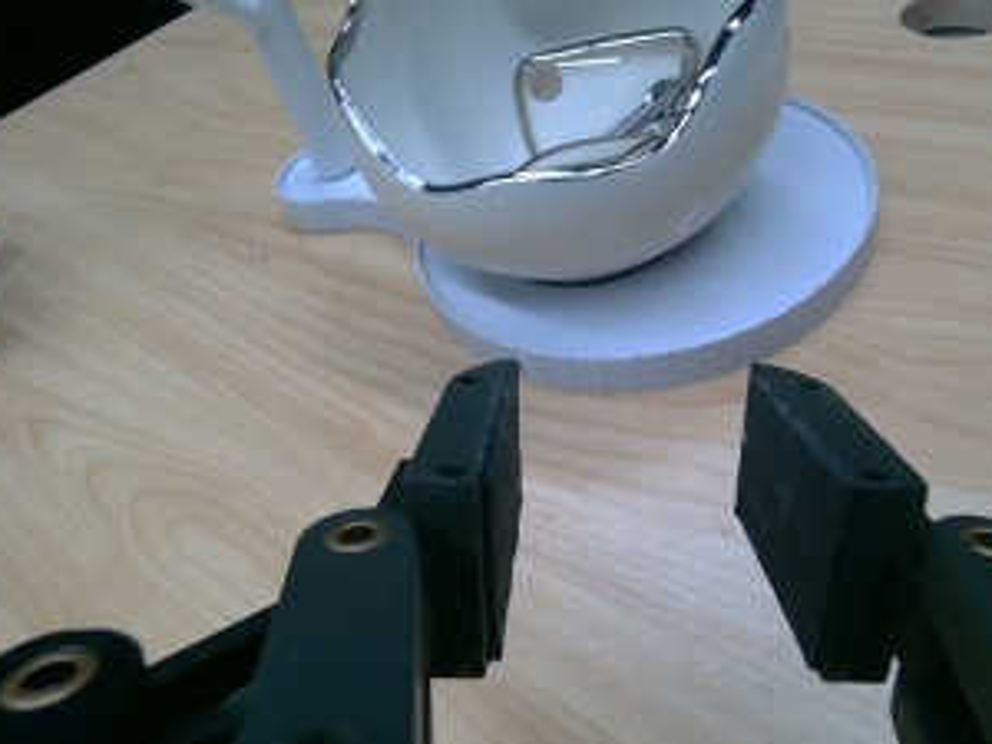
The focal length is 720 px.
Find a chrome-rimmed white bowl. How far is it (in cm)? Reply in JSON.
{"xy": [563, 124], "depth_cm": 26.4}
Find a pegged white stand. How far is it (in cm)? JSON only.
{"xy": [666, 325], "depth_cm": 21.9}
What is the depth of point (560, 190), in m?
0.182
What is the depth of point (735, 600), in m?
0.175
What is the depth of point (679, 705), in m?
0.162
